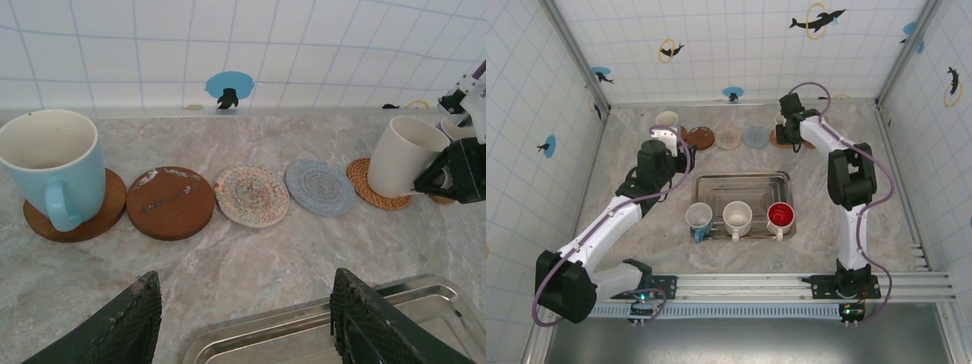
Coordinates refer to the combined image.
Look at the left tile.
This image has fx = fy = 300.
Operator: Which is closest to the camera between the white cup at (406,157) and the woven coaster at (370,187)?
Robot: white cup
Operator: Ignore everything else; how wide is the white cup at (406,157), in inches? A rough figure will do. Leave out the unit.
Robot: 3
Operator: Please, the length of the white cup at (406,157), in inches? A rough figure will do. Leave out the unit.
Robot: 5
